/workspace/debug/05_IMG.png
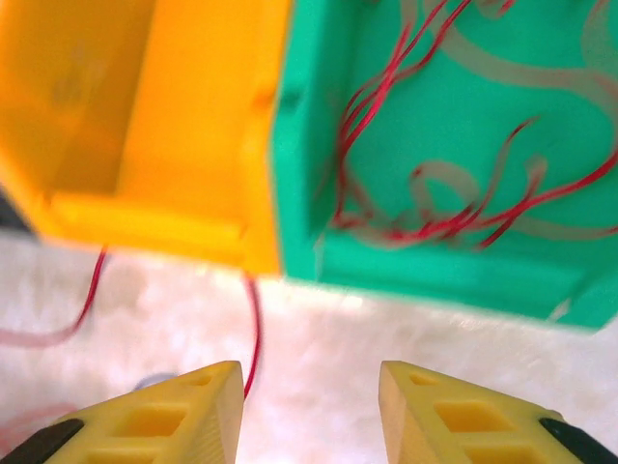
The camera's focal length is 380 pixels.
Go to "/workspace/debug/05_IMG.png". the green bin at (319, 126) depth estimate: 13.5cm
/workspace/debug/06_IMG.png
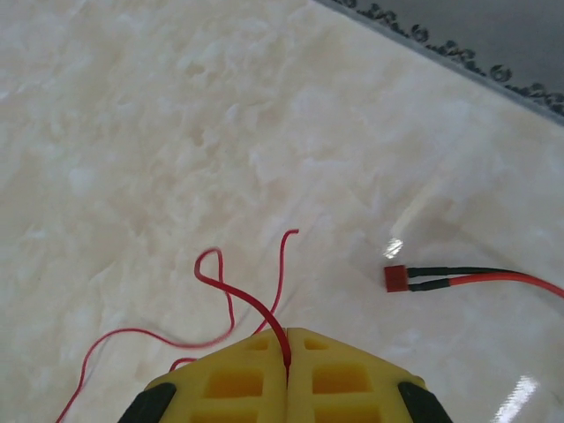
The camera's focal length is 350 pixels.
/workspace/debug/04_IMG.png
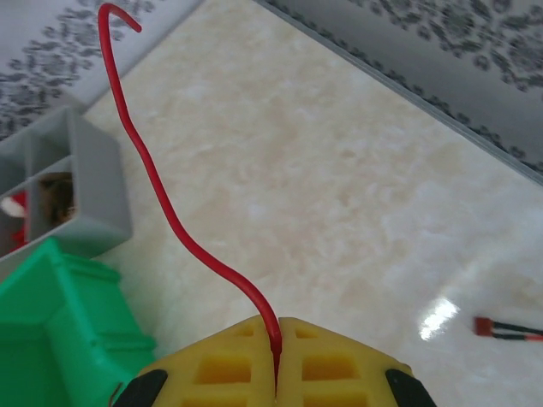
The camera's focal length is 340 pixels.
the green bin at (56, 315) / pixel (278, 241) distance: 27.6cm
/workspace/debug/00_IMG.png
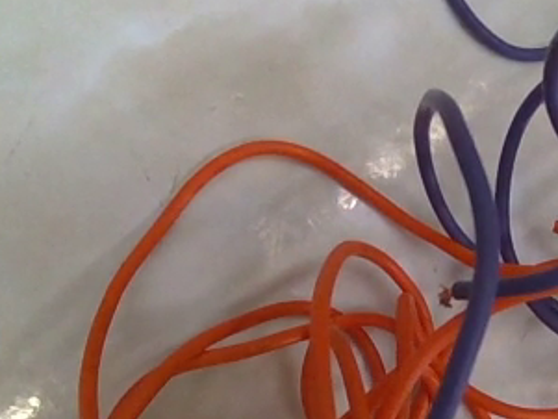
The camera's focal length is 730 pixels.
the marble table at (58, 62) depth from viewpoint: 9.4cm
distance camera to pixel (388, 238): 9.8cm
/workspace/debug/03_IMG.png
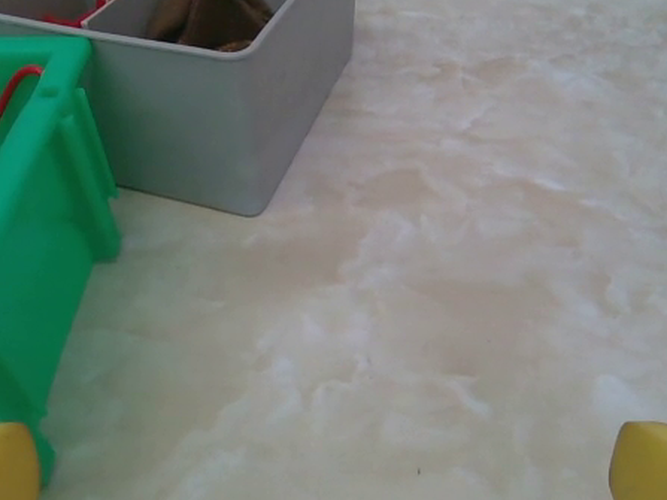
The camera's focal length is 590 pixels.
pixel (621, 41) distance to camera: 36.1cm
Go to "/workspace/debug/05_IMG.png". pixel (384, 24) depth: 19.2cm
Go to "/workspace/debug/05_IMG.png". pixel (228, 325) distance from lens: 19.3cm
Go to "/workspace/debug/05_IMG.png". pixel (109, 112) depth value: 20.0cm
